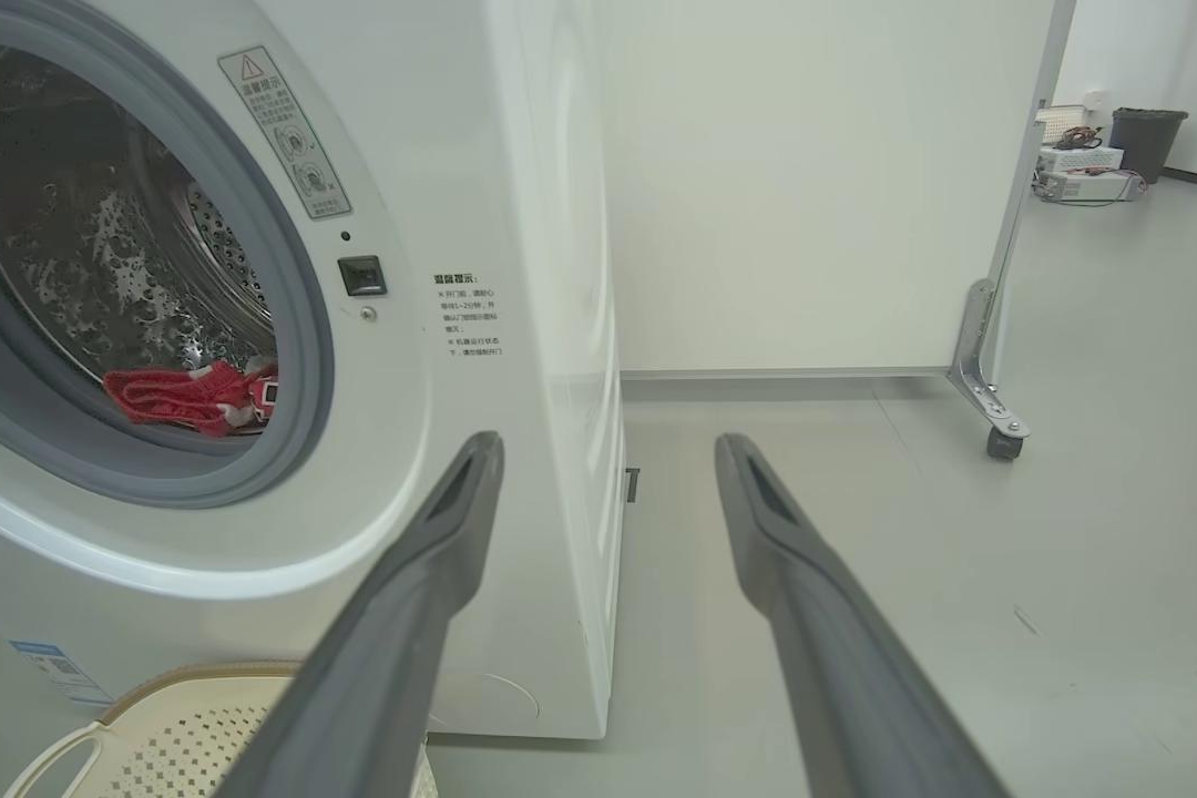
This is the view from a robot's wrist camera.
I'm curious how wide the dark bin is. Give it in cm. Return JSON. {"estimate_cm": 22}
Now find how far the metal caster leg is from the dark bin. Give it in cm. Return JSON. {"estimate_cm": 214}
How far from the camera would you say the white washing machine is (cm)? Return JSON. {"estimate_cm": 25}
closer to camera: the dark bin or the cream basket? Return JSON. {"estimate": "cream basket"}
